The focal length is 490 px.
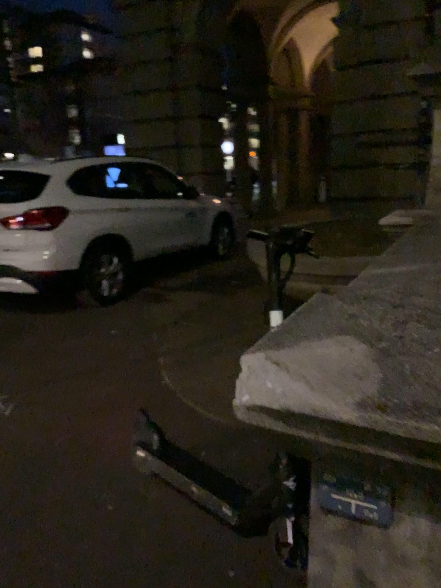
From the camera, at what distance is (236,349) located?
3.69 metres

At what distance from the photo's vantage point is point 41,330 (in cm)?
427

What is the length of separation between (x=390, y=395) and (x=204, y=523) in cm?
155

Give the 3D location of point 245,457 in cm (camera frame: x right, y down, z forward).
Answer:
(13, 81, 235)

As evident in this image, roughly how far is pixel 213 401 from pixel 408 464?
2.36 metres

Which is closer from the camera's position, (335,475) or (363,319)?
(335,475)

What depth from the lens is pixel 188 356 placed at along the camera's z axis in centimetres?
363

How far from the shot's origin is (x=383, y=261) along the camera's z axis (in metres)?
1.46

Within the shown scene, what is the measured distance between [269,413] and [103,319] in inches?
160

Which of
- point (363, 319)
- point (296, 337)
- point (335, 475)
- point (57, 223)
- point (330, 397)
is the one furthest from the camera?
point (57, 223)

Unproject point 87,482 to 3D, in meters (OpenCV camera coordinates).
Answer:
(-0.59, 0.87, 2.20)

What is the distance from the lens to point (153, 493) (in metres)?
2.11

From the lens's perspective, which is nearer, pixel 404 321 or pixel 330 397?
pixel 330 397

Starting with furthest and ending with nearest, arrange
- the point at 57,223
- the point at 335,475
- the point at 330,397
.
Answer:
the point at 57,223, the point at 335,475, the point at 330,397

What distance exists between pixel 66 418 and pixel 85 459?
1.52ft

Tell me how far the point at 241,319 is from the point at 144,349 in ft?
3.21

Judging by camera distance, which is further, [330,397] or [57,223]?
[57,223]

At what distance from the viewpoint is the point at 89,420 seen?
9.01 feet

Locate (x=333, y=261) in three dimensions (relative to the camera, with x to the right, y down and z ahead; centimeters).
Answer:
(67, -15, 289)

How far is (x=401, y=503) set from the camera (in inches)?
26.6

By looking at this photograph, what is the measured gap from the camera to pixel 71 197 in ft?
16.0

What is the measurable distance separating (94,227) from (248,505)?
3743mm

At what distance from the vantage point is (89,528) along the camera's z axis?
1931 mm
